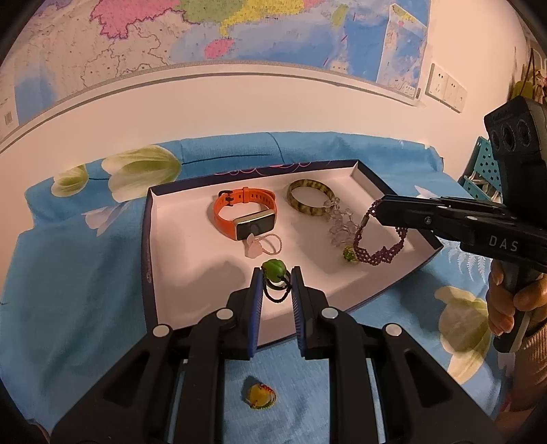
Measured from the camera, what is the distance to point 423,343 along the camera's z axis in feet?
0.45

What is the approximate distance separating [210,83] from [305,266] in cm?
25.3

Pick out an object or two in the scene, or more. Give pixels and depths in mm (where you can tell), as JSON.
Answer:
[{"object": "white-lined tray", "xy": [307, 250], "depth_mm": 204}, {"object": "green-bead black hair tie", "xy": [274, 268]}]

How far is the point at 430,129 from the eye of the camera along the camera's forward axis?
16.41 inches

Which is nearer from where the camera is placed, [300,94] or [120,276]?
[120,276]

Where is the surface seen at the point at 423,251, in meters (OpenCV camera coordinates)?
(0.183, 0.039, 0.212)

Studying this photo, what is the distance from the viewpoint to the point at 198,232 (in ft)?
0.67

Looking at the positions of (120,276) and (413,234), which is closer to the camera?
(120,276)

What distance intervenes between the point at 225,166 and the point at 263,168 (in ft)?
0.23

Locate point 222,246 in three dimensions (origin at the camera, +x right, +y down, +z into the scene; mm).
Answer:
(-51, 25, 195)

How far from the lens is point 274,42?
8.21 inches

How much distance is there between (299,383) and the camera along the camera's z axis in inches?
4.61

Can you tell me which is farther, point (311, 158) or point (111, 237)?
point (311, 158)

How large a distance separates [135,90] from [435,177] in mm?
609

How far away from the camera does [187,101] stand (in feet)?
0.76

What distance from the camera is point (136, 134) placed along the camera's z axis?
0.23 meters

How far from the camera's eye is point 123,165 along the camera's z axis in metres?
0.23

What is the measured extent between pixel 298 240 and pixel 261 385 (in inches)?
5.52
